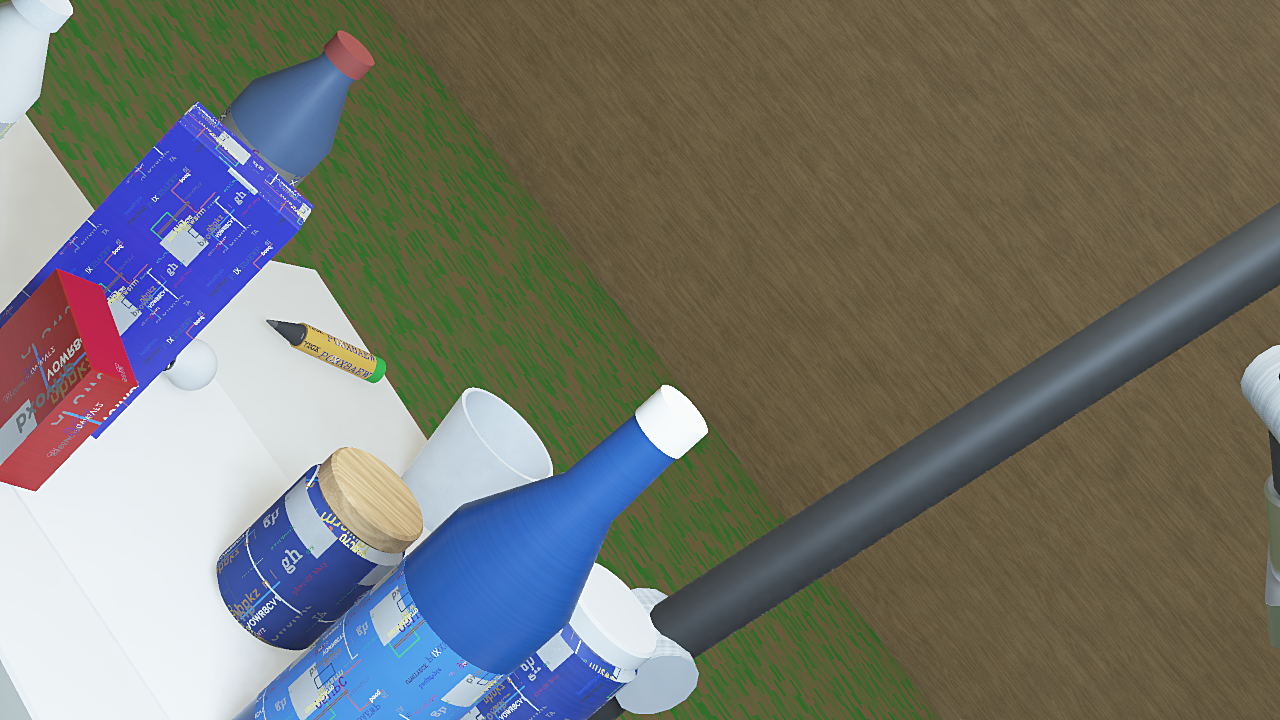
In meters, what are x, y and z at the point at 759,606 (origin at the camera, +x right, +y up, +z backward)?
(0.071, -0.147, -1.215)

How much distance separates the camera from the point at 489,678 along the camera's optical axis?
3.165 feet

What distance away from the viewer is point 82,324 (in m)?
1.035

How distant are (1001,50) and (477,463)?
300.6cm

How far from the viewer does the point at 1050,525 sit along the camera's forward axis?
410.1 centimetres

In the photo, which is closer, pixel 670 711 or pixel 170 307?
pixel 170 307

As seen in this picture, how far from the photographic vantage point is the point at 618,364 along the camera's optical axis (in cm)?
421.4

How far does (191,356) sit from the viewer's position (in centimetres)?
122.9

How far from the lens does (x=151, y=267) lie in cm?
109.8

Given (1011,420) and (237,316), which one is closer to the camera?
(1011,420)

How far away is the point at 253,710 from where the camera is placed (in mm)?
1002

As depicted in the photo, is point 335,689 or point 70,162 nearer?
point 335,689

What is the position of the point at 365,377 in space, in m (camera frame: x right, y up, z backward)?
(-0.194, -0.012, -1.446)

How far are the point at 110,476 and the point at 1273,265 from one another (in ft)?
2.161

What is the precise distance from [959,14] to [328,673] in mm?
3409

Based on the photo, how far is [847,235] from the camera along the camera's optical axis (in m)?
4.270

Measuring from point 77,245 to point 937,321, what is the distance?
10.596 feet
